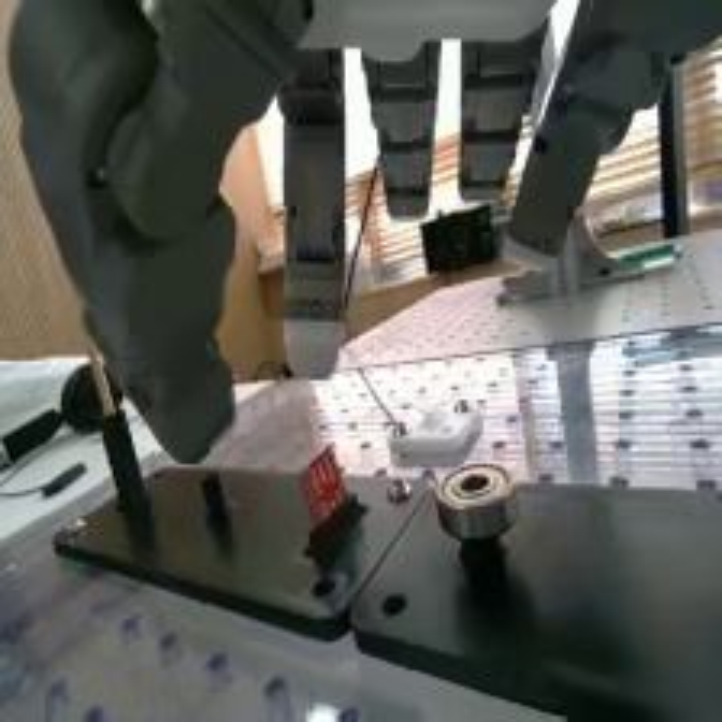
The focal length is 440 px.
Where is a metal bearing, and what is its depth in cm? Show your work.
Location: (478, 501)
Opposite edges: (441, 507), (514, 496)
Size in pixels = √((514 - 441)² + (507 - 496)²) = 74 px
Physical size ≈ 2.0 cm
Depth = focal length · physical size / size in pixels = 440 · 2.0 / 74 = 11.9 cm
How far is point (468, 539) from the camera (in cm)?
12.8
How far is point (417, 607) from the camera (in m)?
0.12
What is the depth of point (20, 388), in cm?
84.9
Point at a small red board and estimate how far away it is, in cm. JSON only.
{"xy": [323, 491], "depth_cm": 16.5}
